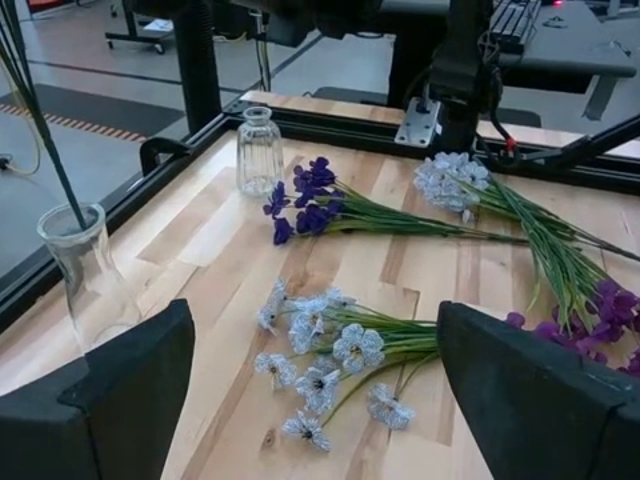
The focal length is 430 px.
In this photo, which edge of the dark blue flower at x=279, y=200 faces toward the smooth flared carafe-like vase at x=102, y=295: right or left?
a: right b: left
b: left
If the gripper drifted off the dark blue flower at x=279, y=200 and ended up over the smooth flared carafe-like vase at x=102, y=295, which way did it drift, left or right?
a: left b: right
a: left
Suppose one were moved onto the camera's line of sight to the other, both keeping their distances. Which of the smooth flared carafe-like vase at x=102, y=295 or the dark blue flower at x=279, y=200 would be blocked?
a: the dark blue flower b: the smooth flared carafe-like vase
a: the dark blue flower
